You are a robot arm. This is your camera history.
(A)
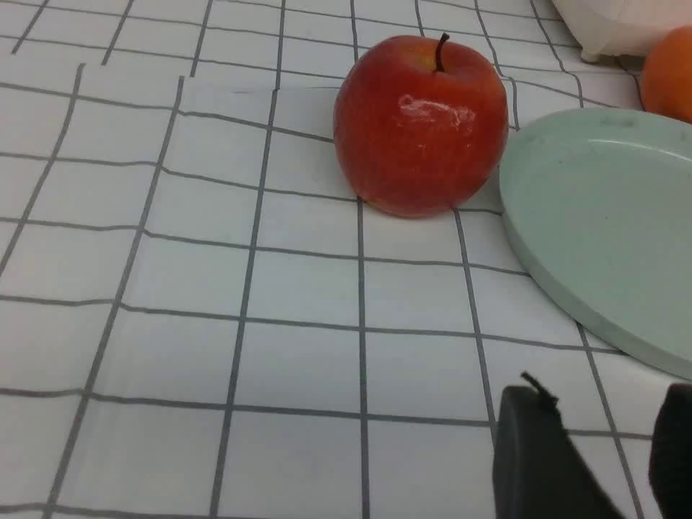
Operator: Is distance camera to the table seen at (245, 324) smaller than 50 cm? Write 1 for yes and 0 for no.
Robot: 1
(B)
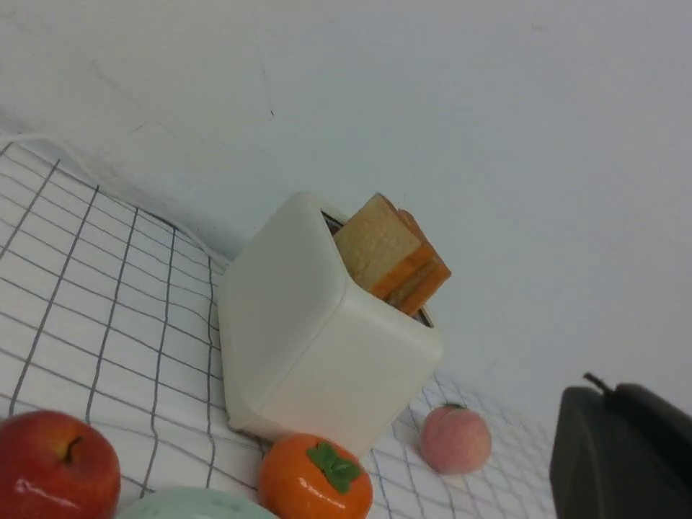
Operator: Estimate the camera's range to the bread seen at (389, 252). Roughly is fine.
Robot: approximately 53 cm
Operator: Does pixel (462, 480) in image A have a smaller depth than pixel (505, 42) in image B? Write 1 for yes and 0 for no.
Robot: 1
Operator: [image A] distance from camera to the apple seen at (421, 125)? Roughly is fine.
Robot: approximately 26 cm
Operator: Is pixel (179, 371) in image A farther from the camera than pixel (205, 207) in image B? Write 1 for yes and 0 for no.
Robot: 0
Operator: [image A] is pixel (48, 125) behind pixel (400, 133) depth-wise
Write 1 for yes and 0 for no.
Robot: 1
